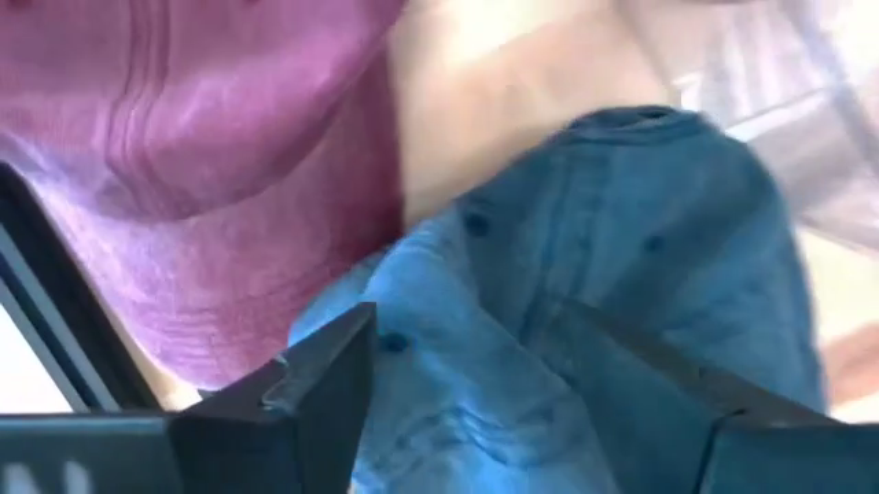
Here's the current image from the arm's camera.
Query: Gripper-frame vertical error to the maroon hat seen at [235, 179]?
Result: Up by 3.0 cm
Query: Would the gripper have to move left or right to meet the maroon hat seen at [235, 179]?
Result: Left
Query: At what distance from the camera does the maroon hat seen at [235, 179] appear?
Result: 13.4 cm
